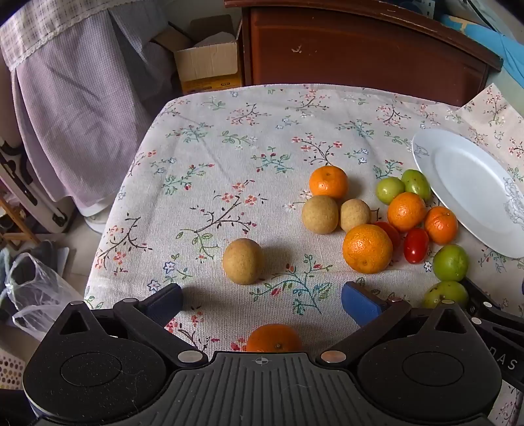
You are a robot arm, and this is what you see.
**Question:** Suppose the picture is mirrored top-to-bottom. Is the large orange at (367, 248) then to the left or right of the small orange at (274, 338)?
1: right 2: left
**Answer:** 1: right

**Question:** If I put my fingers on the left side of the large orange at (367, 248), from the camera's view, are they between the large orange at (367, 248) and the lone tan round fruit at (243, 261)?
1: no 2: yes
**Answer:** 2: yes

**Question:** If the camera turned toward the dark wooden cabinet at (360, 49) and badly overshot, from which edge of the view would the dark wooden cabinet at (360, 49) leave, right or left?
1: right 2: left
**Answer:** 2: left

